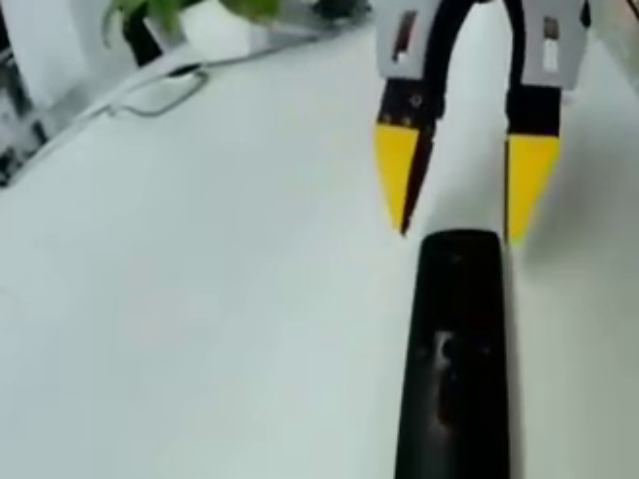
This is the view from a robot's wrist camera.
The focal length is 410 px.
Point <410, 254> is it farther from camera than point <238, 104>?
no
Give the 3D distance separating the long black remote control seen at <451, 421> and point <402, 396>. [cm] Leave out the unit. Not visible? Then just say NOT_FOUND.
2.4
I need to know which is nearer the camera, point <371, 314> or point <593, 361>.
point <593, 361>
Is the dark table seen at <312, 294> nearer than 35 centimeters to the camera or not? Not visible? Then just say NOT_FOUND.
NOT_FOUND
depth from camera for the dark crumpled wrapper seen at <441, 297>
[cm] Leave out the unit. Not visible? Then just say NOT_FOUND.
NOT_FOUND
